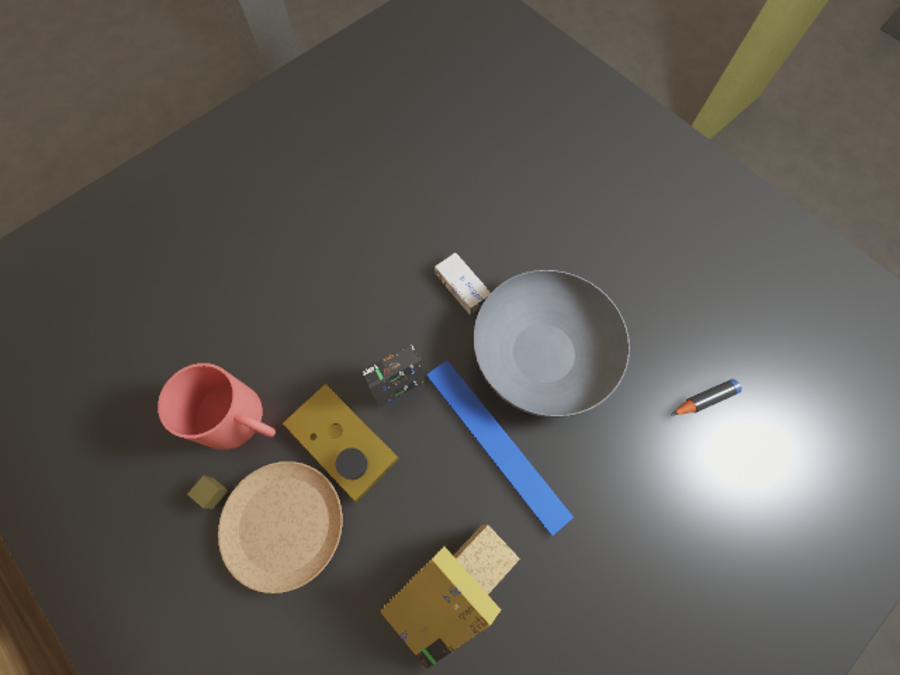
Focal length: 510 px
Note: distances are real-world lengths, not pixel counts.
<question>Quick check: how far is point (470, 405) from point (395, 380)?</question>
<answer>10.5 cm</answer>
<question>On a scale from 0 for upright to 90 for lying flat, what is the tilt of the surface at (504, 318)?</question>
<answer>61°</answer>
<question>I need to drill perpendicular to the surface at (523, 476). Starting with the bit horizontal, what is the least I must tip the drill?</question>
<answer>90°</answer>
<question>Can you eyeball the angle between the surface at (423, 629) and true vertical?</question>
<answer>37°</answer>
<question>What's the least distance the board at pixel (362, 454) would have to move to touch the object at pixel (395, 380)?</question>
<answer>2.6 cm</answer>
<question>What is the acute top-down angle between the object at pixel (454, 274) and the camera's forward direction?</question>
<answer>38°</answer>
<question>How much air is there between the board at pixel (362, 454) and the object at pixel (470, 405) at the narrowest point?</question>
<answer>8.5 cm</answer>
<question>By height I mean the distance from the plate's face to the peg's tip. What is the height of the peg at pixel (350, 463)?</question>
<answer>1.6 cm</answer>
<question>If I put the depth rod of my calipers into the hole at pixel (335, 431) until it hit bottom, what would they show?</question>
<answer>0.7 cm</answer>
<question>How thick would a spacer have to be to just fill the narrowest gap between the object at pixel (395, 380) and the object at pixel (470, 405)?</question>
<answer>0.6 cm</answer>
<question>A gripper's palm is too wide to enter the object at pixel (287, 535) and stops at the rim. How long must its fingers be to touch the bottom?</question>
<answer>1.2 cm</answer>
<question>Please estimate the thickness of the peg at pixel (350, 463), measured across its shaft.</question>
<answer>3.3 cm</answer>
